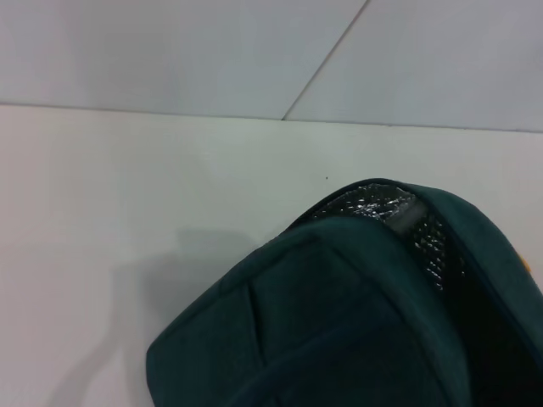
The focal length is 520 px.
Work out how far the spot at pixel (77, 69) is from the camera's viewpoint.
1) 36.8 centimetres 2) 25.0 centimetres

1

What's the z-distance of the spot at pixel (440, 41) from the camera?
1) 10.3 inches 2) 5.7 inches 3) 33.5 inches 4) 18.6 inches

4

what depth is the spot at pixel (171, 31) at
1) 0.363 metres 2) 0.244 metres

1

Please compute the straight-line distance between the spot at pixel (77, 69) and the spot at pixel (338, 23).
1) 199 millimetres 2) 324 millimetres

1

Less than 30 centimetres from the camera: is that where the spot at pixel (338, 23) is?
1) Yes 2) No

2

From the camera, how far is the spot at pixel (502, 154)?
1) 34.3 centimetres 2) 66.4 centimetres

2

